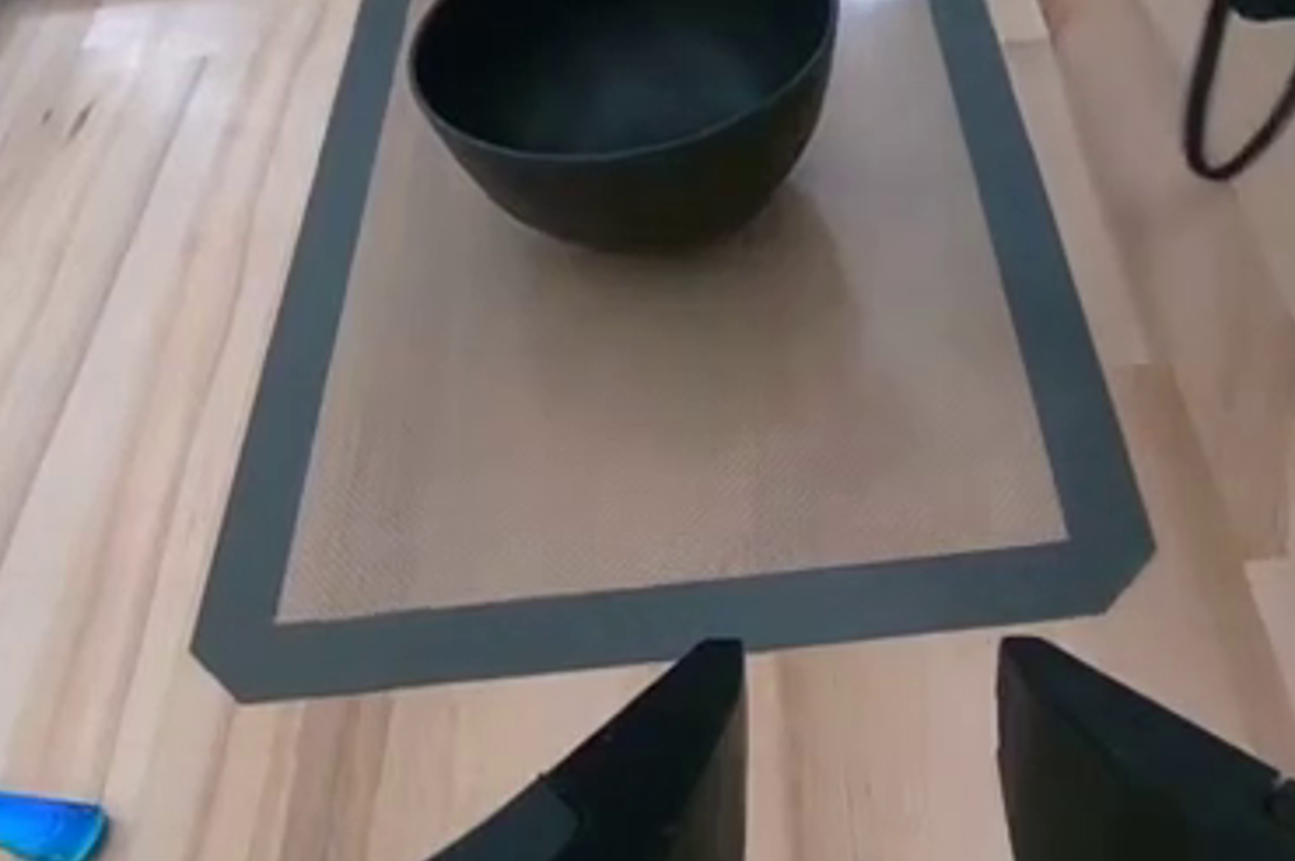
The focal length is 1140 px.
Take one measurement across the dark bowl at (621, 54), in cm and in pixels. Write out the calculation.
Actual size: about 14.1 cm
Edge pixels: (414, 82), (824, 82)
Apparent size = 824 - 414 = 410 px
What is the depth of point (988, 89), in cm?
47.0
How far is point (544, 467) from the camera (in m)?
0.38
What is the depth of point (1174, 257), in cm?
40.5
